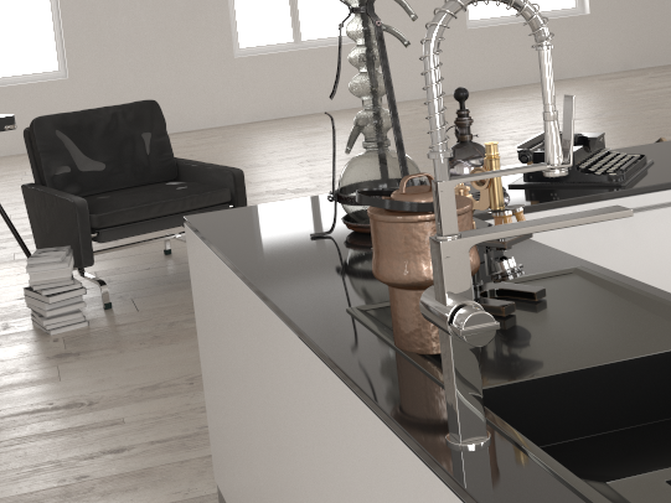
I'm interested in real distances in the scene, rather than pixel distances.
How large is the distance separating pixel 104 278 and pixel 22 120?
7.05 meters

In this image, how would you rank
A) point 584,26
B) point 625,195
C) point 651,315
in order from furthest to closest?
point 584,26 > point 625,195 > point 651,315

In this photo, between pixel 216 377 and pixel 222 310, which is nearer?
pixel 222 310

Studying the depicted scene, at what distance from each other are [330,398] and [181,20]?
1174 centimetres

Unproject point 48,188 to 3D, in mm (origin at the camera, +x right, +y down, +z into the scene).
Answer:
(-1558, -333, 5898)

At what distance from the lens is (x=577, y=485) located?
131cm

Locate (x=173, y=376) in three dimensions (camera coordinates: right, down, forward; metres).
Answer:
(-0.66, 0.50, 4.55)

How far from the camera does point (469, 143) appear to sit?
283 cm

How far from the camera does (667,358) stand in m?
1.75

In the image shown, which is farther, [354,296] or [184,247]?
[184,247]

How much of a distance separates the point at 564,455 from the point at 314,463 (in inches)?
21.0

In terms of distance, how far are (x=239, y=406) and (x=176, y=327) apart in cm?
255

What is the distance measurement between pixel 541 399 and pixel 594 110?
9.95 meters

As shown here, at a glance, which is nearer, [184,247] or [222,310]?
[222,310]

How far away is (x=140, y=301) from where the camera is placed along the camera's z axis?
573 centimetres

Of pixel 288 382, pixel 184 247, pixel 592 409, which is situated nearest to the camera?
pixel 592 409

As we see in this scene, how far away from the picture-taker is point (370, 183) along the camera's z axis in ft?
8.57

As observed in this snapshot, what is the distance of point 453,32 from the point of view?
1415cm

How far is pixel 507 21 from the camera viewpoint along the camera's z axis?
14.5 metres

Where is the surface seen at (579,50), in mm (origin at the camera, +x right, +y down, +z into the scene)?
(3275, -2697, 14729)

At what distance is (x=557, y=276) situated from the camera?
2168mm

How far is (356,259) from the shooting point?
2.45 metres

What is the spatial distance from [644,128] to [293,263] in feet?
25.9
